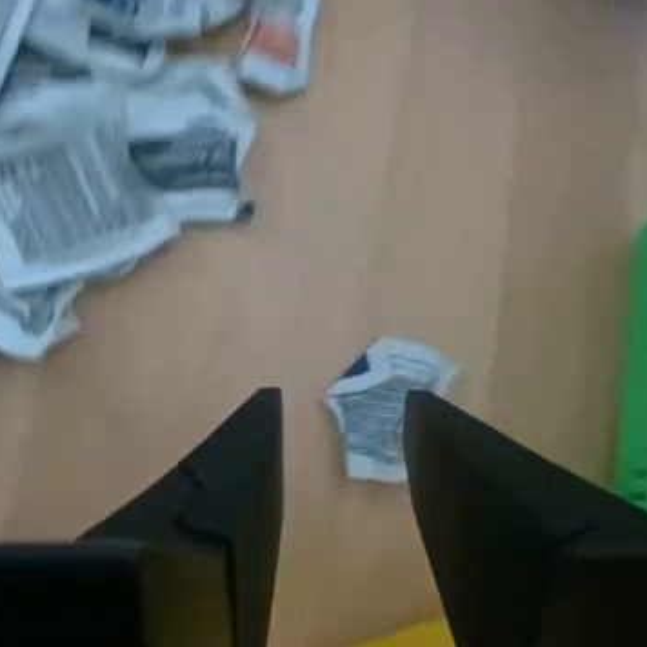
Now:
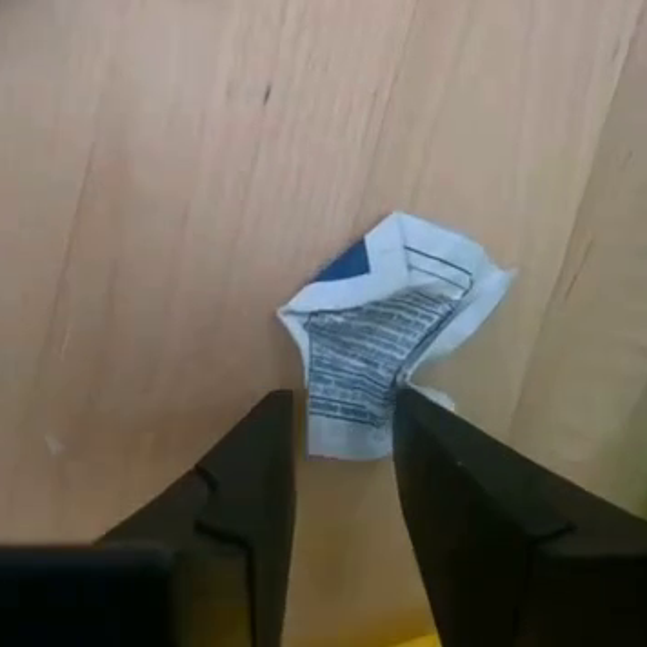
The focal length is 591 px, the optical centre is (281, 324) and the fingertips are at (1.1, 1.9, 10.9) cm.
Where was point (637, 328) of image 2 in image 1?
[556, 398]
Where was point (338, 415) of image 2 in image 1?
[365, 454]
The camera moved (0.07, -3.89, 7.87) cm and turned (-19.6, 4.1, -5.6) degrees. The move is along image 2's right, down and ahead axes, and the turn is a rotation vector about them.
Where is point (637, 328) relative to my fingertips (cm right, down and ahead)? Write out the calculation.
In image 1: (556, 398)
Lens distortion: small
Without the rotation = (556, 398) rotated by (19.6, -4.1, 5.6) degrees = (510, 219)
Parallax in x = 510 - 637 = -127 px
Pixels from centre = 510 - 281 = 229 px
Depth = (focal length * move right - pixels from centre * move ahead) / parallax = (591 * 0.07 - 229 * 7.87) / (-127) = (41.37 - 1802.23) / (-127) = -1760.86 / (-127) = 13.9 cm
Right of the camera = (x - centre x) * depth / focal length = (637 - 281) * 13.9 / 591 = 8.4 cm
Down from the camera = (y - centre y) * depth / focal length = (328 - 324) * 13.9 / 591 = 0.1 cm
From the fingertips = (right, down, depth) - fingertips = (8.4, 0.1, 13.9) - (1.1, 1.9, 10.9) = (7.3, -1.8, 3.0) cm
Between the fingers? no
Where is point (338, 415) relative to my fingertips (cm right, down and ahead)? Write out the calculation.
In image 1: (365, 454)
Lens distortion: small
Without the rotation = (365, 454) rotated by (19.6, -4.1, 5.6) degrees = (318, 255)
Parallax in y = 255 - 415 = -160 px
Pixels from centre = 255 - 324 = -69 px
Depth = (focal length * move down - pixels from centre * move ahead) / parallax = (591 * (-3.89) - (-69) * 7.87) / (-160) = (-2298.99 - (-543.03)) / (-160) = -1755.96 / (-160) = 11.0 cm
Right of the camera = (x - centre x) * depth / focal length = (338 - 281) * 11.0 / 591 = 1.1 cm
Down from the camera = (y - centre y) * depth / focal length = (415 - 324) * 11.0 / 591 = 1.7 cm
From the fingertips = (right, down, depth) - fingertips = (1.1, 1.7, 11.0) - (1.1, 1.9, 10.9) = (0.0, -0.2, 0.1) cm
Between the fingers? yes
